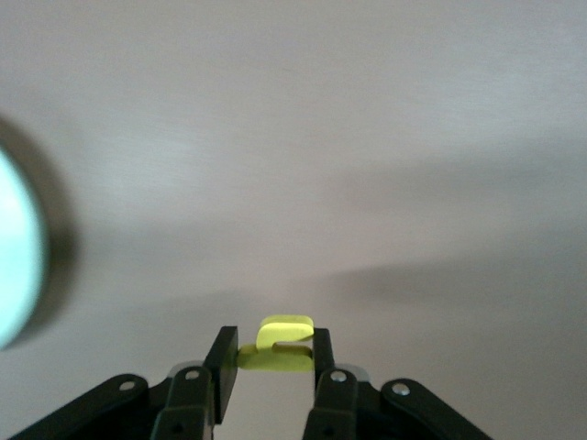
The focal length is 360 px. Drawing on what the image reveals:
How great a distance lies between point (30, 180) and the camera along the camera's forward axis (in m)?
0.26

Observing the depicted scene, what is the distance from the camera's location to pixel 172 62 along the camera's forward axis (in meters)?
0.24

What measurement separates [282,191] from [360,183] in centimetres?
5.4

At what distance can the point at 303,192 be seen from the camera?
9.69 inches

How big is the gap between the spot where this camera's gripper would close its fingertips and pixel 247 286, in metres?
0.10

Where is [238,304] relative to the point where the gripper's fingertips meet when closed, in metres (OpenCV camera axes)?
(-0.032, -0.003, 0.098)

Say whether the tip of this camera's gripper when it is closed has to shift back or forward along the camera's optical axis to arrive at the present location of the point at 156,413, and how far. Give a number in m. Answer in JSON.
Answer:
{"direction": "back", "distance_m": 0.059}

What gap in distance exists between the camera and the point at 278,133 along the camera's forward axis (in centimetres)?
24.1

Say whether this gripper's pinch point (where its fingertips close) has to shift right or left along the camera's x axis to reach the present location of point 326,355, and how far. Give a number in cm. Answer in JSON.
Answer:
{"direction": "right", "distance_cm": 2.2}

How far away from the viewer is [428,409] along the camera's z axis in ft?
0.33

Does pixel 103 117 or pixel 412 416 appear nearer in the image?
pixel 412 416

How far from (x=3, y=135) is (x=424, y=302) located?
32.5cm

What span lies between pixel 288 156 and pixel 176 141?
79 millimetres

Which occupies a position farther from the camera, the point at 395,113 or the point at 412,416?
the point at 395,113

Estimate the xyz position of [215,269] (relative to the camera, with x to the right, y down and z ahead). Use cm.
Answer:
(-5.9, 3.3, 25.9)

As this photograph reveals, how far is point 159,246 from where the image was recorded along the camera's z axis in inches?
10.21

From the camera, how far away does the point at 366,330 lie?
258 mm

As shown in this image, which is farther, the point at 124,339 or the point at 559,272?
the point at 124,339

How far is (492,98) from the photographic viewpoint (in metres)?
0.23

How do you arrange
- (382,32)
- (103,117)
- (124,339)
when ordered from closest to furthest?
(382,32) → (103,117) → (124,339)

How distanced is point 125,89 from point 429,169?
21.5 cm

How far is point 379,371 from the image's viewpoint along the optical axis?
262 millimetres

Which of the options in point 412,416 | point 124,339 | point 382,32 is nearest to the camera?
point 412,416

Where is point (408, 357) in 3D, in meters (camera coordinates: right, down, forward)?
(0.082, 0.098, 0.259)

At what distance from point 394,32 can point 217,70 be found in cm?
11.8

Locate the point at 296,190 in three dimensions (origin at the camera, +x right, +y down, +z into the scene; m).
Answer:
(0.000, -0.023, 0.246)

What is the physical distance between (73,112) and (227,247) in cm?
14.5
